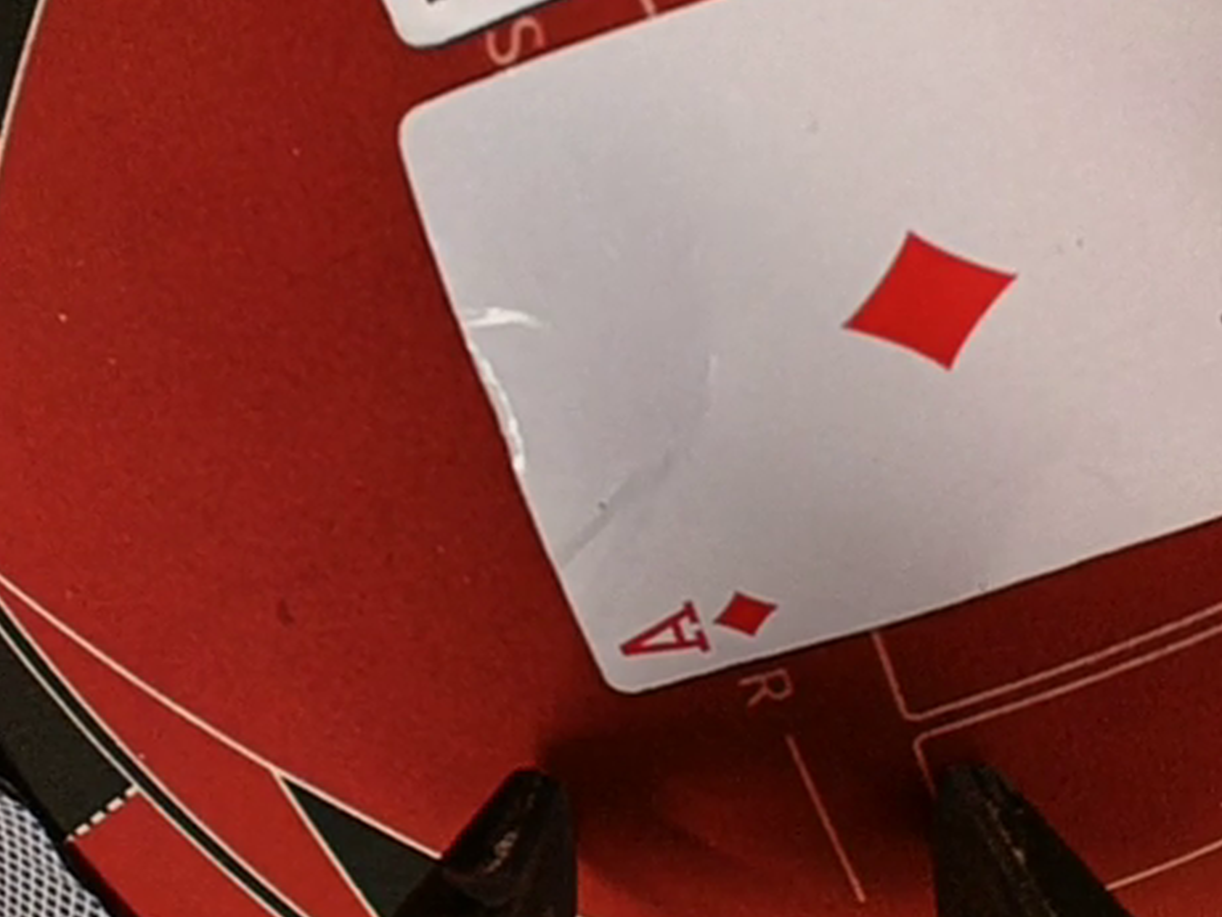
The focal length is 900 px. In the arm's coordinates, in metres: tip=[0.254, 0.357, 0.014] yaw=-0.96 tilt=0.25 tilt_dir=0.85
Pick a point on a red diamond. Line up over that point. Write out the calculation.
Red diamond: pixel (934, 295)
Where the gripper would land: (753, 809)
Offset right in the picture ≈ 0.017 m
Offset up in the picture ≈ 0.059 m
Picture right, in the arm's axes = (cos(yaw), sin(yaw)) = (cos(-0.96), sin(-0.96)) = (0.574, -0.819)
Picture up, in the arm's axes = (-sin(yaw), cos(yaw)) = (0.819, 0.574)
Move = offset right × picture right + offset up × picture up = 0.017 × (0.574, -0.819) + 0.059 × (0.819, 0.574) = (0.058, 0.020) m
Goal = tip + move = (0.254, 0.357) + (0.058, 0.020) = (0.312, 0.377) m
Length of the move = √(0.058² + 0.020²) = 0.061 m
Lined up to begin with (within 0.02 m)? 0.061 ≥ 0.02, so no
